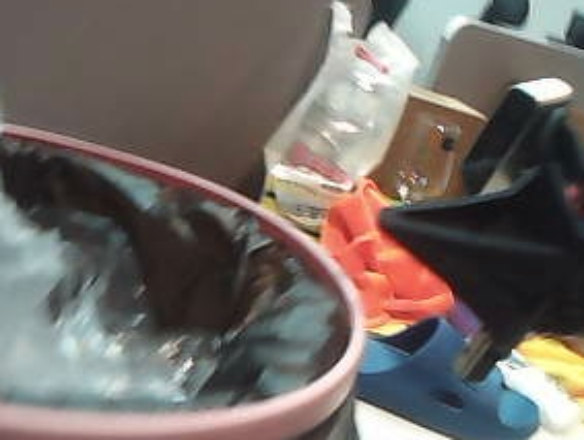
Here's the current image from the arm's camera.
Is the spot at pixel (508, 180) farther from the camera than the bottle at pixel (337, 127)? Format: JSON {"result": false}
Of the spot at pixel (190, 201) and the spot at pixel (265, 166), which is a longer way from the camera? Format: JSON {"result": "spot at pixel (265, 166)"}
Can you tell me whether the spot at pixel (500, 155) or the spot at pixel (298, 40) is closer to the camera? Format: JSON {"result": "spot at pixel (500, 155)"}
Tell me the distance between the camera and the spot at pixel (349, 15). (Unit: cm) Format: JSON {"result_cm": 115}
